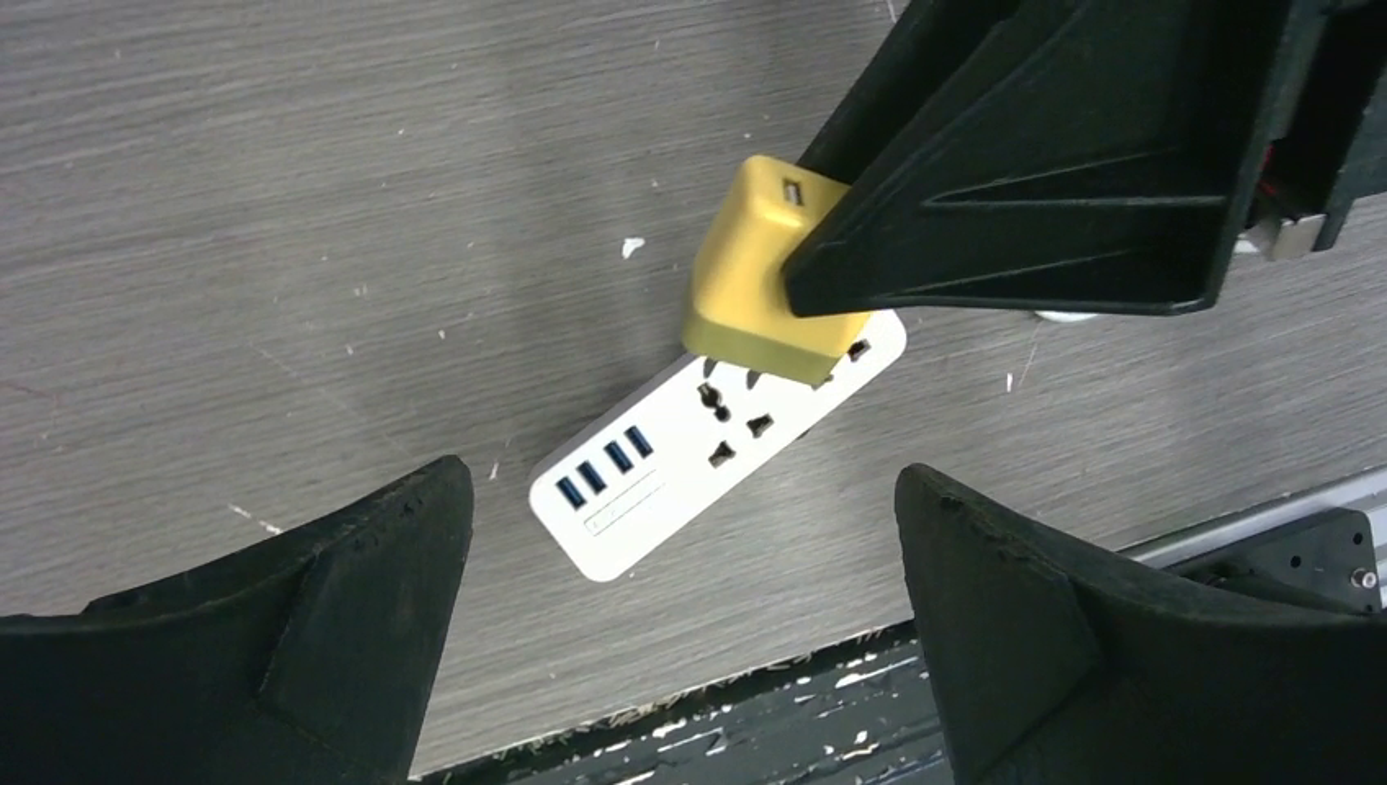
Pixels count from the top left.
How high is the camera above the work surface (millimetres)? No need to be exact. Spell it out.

Two hundred ninety-one millimetres

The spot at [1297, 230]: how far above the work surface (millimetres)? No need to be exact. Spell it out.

One hundred ninety-two millimetres

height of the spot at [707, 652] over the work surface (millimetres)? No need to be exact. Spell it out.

Zero millimetres

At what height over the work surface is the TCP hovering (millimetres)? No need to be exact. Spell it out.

One hundred forty-six millimetres

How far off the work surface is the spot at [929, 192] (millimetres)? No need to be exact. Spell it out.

One hundred sixty-eight millimetres

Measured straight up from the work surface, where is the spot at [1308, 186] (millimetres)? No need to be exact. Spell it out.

One hundred ninety-three millimetres

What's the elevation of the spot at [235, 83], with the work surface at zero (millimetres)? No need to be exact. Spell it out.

Zero millimetres

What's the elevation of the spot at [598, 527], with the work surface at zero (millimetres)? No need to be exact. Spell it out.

Thirty-one millimetres

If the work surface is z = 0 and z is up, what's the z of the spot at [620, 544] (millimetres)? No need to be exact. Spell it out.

Thirty-one millimetres

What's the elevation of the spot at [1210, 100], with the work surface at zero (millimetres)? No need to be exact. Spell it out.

One hundred ninety-five millimetres

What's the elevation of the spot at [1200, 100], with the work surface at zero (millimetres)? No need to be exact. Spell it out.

One hundred ninety-three millimetres

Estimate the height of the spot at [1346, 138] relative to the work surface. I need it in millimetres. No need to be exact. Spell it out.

Two hundred one millimetres

